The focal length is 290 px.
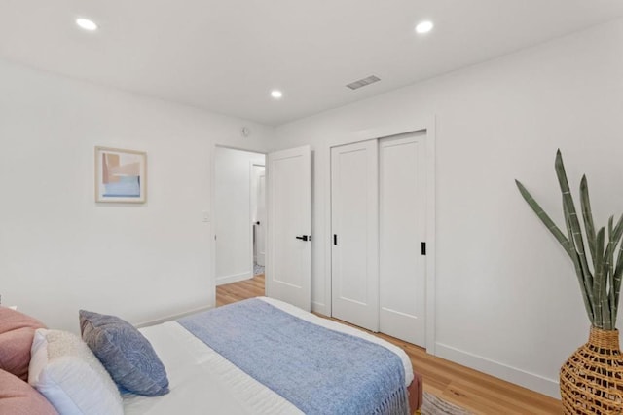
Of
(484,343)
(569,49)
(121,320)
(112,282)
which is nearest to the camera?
(121,320)

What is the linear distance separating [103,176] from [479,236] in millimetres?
3501

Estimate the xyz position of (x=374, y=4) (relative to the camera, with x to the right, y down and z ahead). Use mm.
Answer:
(374, -1209, 1743)

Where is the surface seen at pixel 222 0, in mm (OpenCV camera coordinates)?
(-516, -1198, 1694)

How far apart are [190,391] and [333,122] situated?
3.05 m

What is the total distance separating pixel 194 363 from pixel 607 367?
2.21 metres

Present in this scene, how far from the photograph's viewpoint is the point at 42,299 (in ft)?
8.34

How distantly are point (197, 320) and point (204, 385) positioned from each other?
2.79 ft

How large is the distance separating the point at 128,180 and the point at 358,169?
2448 mm

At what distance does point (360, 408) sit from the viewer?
1319mm

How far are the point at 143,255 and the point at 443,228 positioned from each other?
9.97 ft

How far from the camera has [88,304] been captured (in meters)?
2.78

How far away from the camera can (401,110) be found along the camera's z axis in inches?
116

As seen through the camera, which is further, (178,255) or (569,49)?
(178,255)

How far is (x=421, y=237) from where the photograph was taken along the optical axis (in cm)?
284

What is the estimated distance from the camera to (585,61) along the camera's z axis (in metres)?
1.99

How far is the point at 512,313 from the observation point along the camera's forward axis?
89.4 inches

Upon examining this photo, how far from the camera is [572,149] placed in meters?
2.03

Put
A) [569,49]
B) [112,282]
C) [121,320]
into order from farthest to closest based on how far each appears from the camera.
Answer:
[112,282]
[569,49]
[121,320]

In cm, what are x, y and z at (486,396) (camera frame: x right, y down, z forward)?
(125, 135, 209)

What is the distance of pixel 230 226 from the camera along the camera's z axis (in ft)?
17.1

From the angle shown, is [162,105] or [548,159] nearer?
[548,159]

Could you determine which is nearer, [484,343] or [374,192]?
[484,343]
